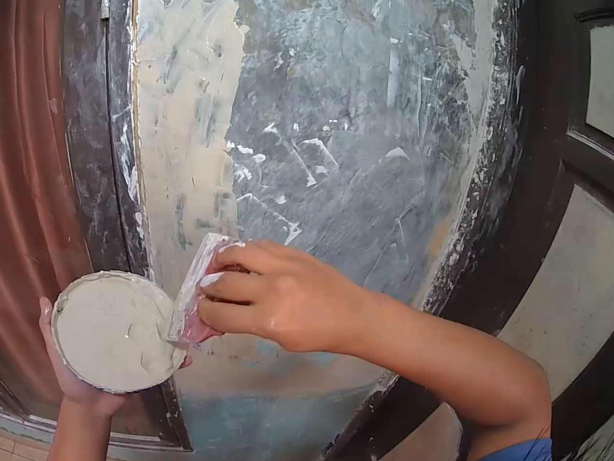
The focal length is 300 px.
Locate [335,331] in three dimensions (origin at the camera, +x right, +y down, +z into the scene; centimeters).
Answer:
(2.4, 7.6, 22.4)

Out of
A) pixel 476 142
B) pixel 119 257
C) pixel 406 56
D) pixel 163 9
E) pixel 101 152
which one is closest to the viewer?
pixel 163 9

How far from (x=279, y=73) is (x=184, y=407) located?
0.813m

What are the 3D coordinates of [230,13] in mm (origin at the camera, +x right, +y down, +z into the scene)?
(-78, -270, 296)

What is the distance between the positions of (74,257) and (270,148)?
65.2cm

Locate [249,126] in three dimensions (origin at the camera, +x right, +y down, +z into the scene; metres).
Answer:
(-0.072, -0.138, 0.379)

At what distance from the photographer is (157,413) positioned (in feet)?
2.241

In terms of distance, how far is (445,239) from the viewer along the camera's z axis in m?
0.580

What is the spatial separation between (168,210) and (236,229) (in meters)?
0.106

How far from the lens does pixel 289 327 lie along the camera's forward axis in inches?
7.99

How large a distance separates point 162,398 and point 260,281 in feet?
2.252

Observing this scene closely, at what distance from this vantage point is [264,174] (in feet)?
1.375

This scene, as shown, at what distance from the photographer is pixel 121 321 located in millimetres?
266

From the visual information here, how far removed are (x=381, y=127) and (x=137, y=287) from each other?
39.9cm

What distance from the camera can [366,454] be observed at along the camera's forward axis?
0.925 m

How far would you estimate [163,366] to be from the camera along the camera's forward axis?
0.255m

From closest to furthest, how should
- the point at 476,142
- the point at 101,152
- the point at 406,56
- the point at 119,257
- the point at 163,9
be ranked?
the point at 163,9
the point at 101,152
the point at 406,56
the point at 119,257
the point at 476,142

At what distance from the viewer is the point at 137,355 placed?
0.810 ft

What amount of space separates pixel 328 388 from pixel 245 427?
310 mm

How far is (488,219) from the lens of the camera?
51.6 cm

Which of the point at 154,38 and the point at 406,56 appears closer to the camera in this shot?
the point at 154,38

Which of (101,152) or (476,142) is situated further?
(476,142)

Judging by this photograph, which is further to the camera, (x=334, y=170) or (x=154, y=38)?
(x=334, y=170)
